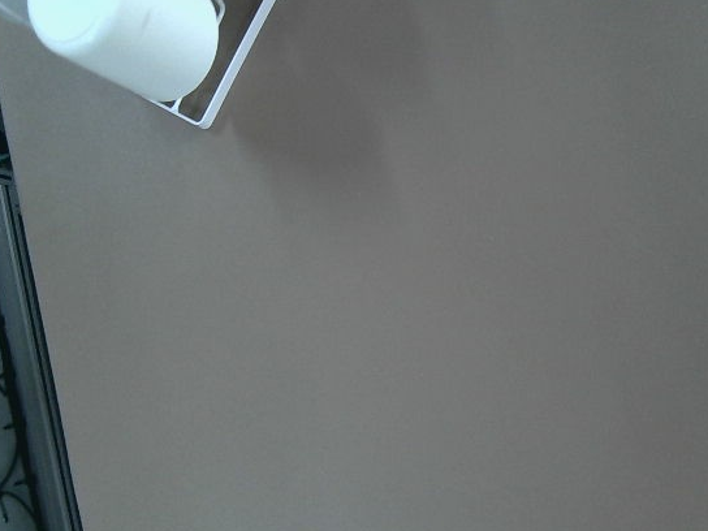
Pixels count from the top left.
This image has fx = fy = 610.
The depth of the point at (98,234) is 46.7 cm.
The depth at the point at (526,212) is 39.9 cm.
The point at (172,67) sits 32.0 cm from the camera.
The Euclidean distance from the point at (526,212) to the point at (324,501) measures 24.8 cm.
The point at (428,483) appears at a camera distance of 41.8 cm.
The distance from the point at (456,397) to the point at (428,483) is 6.4 cm.
